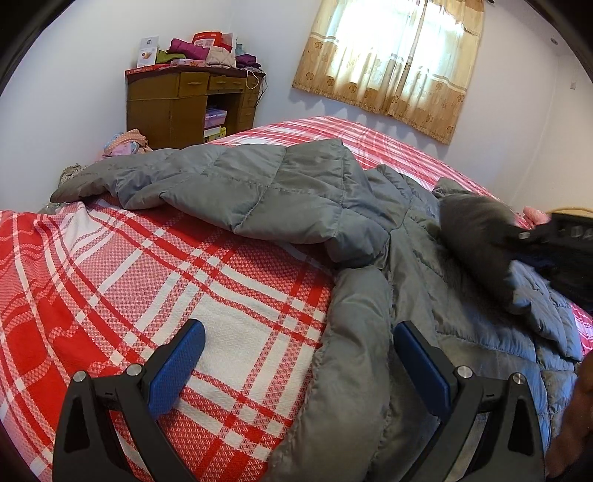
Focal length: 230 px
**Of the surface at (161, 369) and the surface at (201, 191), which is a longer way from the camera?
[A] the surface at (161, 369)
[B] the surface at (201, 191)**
[B] the surface at (201, 191)

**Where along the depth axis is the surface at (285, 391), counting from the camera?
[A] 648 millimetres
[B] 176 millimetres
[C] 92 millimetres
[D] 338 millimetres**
[C] 92 millimetres

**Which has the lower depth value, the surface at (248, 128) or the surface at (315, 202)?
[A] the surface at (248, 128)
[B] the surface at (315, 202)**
[B] the surface at (315, 202)

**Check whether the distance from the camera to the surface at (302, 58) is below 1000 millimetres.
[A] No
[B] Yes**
[A] No

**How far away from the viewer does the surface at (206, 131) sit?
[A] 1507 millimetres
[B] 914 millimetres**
[A] 1507 millimetres

